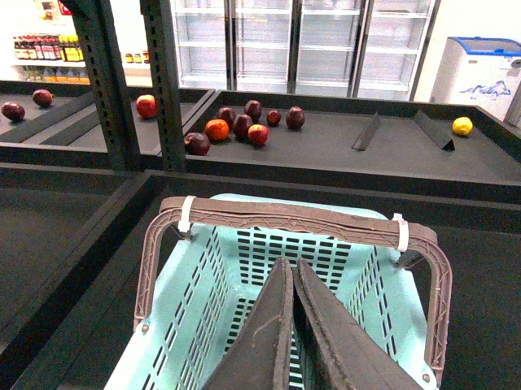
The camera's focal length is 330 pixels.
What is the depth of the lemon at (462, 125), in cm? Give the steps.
True span ≈ 8.1 cm
Edge pixels: (462, 116), (462, 136)
Apparent span = 136 − 116 = 20 px
Distance from the camera = focal length × true span / apparent span = 330 × 8.1 / 20 = 133.7 cm
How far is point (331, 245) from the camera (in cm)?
52.5
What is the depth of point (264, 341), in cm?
6.4
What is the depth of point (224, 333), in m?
0.523
